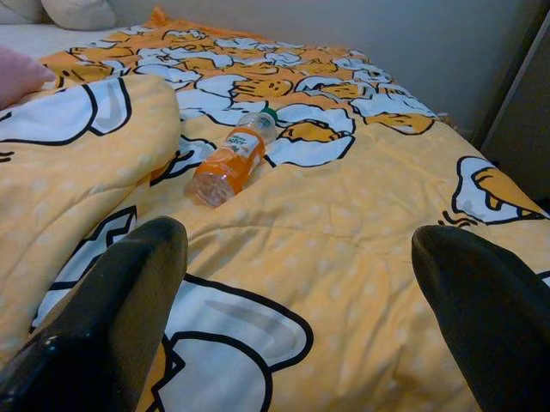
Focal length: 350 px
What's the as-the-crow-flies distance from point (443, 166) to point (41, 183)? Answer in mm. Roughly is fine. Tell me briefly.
About 477 mm apart.
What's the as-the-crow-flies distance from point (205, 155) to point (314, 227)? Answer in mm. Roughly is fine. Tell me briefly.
About 178 mm apart.
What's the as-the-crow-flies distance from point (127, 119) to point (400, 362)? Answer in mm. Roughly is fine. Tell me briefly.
About 362 mm apart.
